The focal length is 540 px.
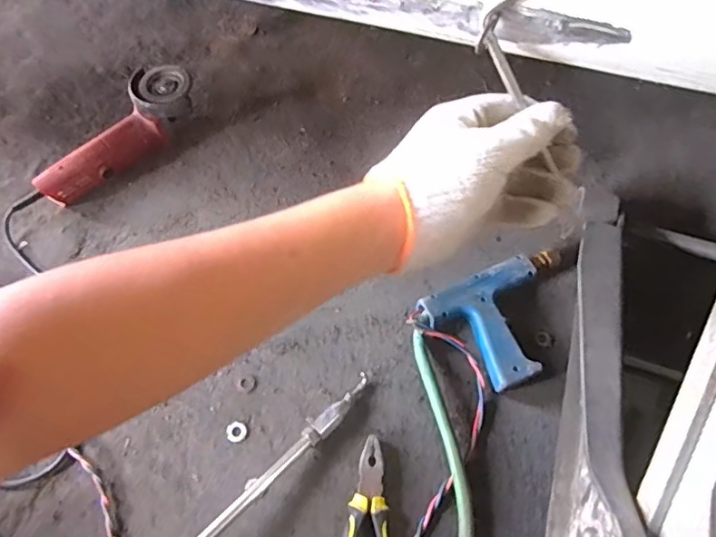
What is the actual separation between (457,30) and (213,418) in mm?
519

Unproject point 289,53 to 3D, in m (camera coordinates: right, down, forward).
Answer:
(-0.126, -0.397, 0.982)

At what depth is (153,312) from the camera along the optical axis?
0.268 m

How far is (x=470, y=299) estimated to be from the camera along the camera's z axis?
28.39 inches

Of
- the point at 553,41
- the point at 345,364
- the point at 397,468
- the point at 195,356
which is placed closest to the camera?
the point at 195,356

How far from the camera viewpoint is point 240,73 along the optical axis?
93.6cm

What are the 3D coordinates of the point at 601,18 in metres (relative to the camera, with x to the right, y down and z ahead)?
(0.137, -0.142, 0.314)

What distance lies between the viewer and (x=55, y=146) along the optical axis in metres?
0.859

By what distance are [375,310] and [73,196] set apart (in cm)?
48.1

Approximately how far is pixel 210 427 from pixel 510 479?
0.366 m

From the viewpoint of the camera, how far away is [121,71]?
3.092 ft

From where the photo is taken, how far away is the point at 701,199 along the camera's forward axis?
0.871m

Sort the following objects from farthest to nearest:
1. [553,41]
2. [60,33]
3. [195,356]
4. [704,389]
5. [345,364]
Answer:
1. [60,33]
2. [345,364]
3. [704,389]
4. [553,41]
5. [195,356]

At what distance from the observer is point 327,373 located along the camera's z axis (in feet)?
2.284

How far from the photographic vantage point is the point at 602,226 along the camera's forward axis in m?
0.737

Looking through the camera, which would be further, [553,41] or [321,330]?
[321,330]

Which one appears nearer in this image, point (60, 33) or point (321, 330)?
point (321, 330)

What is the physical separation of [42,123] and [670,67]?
91.1 cm

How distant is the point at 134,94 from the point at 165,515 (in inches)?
23.31

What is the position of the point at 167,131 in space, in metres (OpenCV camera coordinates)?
(-0.294, -0.211, 0.810)

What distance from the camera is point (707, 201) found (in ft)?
2.847

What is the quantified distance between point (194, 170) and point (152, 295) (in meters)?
0.630

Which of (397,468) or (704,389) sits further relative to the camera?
(397,468)
